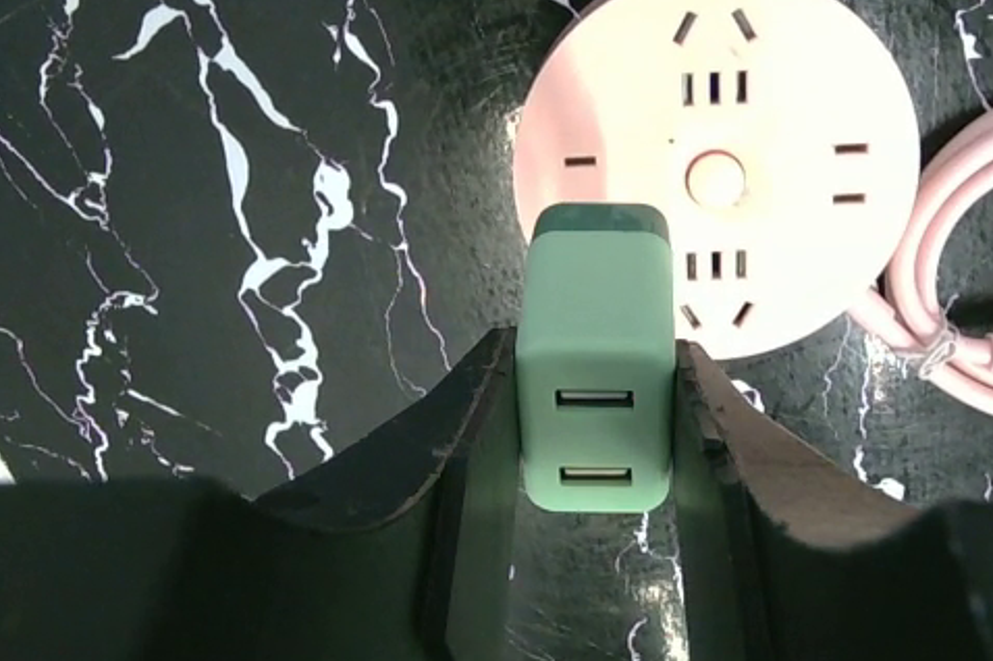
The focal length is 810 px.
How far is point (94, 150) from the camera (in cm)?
22.9
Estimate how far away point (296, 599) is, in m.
0.04
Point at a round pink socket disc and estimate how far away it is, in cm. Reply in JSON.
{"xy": [773, 136], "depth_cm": 19.4}
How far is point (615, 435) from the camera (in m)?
0.13
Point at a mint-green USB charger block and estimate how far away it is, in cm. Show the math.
Location: (599, 281)
Opposite edges: (595, 208), (595, 512)
Apparent size = 512 − 208 = 304 px
Real size ≈ 5.4 cm
Distance = focal length × real size ÷ apparent size = 810 × 5.4 ÷ 304 = 14.4 cm
